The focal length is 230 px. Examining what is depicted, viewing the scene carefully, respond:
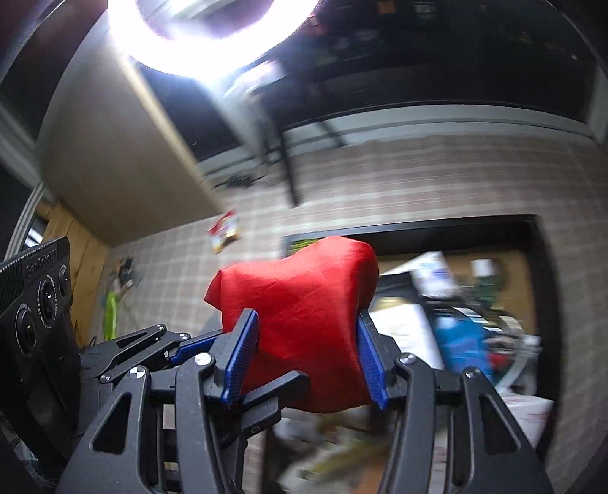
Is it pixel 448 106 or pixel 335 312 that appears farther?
pixel 448 106

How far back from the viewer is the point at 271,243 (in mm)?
324

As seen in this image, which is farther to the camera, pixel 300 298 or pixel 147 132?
pixel 147 132

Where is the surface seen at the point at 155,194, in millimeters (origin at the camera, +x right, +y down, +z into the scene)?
(-279, -108, 362)

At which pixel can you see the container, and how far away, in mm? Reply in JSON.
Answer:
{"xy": [418, 228], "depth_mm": 214}

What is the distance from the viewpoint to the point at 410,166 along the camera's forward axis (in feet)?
0.971

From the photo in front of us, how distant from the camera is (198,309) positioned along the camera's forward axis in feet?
1.057

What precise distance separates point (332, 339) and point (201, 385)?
0.187 ft

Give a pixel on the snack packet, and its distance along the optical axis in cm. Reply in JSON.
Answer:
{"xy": [224, 232], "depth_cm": 35.8}

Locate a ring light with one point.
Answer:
[205, 57]

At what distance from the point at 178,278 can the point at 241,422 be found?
13.90 inches

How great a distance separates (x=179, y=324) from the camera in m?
0.325

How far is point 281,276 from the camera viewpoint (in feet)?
0.352

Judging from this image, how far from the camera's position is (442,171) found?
274 mm

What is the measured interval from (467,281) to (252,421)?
9.44 inches

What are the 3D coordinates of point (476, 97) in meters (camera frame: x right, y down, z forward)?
(0.306, -0.278, 0.262)

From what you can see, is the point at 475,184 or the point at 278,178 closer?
the point at 475,184

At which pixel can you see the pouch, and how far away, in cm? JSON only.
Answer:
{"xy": [304, 304], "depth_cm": 10.2}

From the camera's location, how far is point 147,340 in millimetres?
118

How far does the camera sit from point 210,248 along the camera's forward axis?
1.198ft

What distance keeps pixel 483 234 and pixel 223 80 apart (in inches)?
15.49
